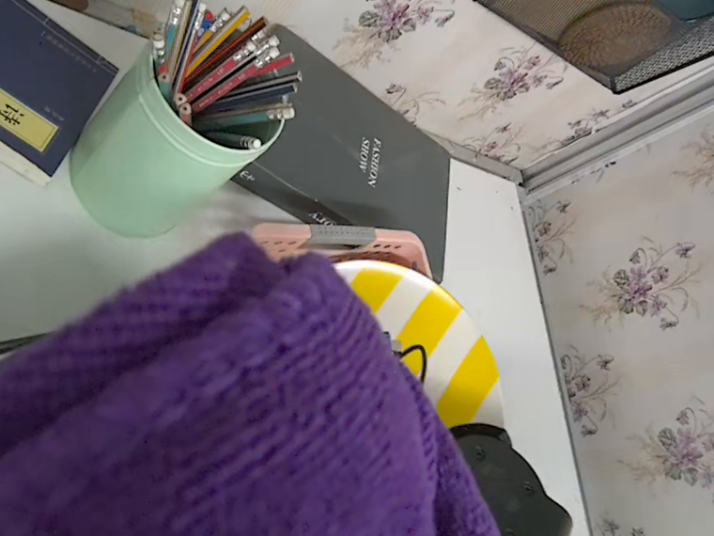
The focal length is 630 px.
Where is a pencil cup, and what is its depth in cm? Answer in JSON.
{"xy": [146, 168], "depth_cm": 44.7}
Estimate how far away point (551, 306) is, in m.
1.01
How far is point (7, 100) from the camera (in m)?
0.48
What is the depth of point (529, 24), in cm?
59.5
